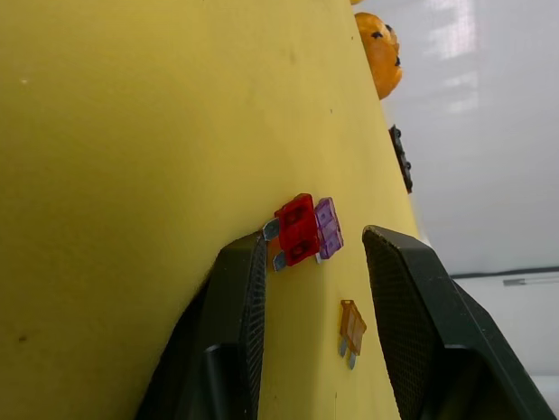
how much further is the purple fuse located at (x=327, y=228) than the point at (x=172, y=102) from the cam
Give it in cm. 4.5 cm.
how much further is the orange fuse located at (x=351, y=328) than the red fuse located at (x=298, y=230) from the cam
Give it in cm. 3.0 cm.
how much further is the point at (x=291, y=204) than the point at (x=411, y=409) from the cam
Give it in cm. 3.9 cm.
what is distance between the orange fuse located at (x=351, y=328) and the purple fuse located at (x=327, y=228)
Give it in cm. 4.2 cm.
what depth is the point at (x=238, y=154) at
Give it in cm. 9.7 cm.
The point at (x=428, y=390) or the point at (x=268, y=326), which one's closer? The point at (x=428, y=390).
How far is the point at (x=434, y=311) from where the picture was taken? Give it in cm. 6.1 cm.
